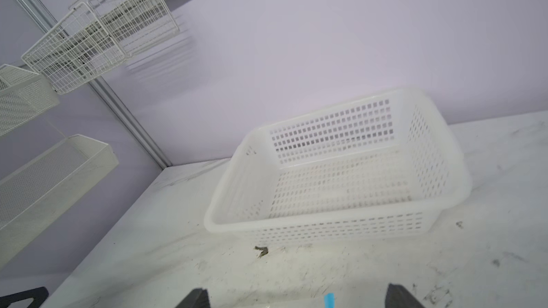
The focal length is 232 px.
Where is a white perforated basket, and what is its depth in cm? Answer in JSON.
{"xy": [325, 221], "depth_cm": 27.5}
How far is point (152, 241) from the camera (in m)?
0.538
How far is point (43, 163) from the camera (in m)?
0.556
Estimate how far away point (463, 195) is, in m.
0.230
